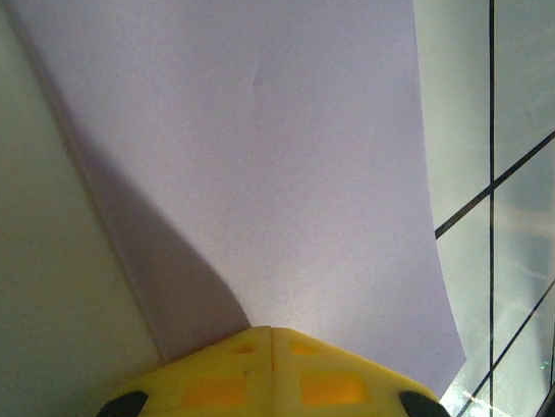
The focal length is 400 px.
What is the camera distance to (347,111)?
0.332 feet

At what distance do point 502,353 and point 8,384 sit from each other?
228 millimetres

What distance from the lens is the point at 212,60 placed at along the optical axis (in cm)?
7.4

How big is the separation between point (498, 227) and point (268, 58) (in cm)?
14.6

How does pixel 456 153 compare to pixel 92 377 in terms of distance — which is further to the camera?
pixel 456 153

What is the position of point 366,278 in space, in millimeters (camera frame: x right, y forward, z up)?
(26, 119, -21)

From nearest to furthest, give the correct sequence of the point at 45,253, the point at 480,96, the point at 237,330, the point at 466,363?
the point at 45,253
the point at 237,330
the point at 480,96
the point at 466,363

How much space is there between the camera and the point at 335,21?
0.305 ft

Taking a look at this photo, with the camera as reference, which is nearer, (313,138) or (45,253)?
(45,253)

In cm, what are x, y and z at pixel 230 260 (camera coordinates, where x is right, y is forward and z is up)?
(-1.0, 8.5, -1.1)

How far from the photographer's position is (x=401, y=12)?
10.9 cm

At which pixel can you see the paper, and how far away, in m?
[273, 128], 0.086 m

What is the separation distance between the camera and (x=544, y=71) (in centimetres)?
18.7

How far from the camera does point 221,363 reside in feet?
0.243

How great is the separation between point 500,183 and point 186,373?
157 millimetres

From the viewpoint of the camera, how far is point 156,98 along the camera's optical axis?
0.222 ft

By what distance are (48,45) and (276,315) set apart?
0.072m

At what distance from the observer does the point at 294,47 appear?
0.282ft
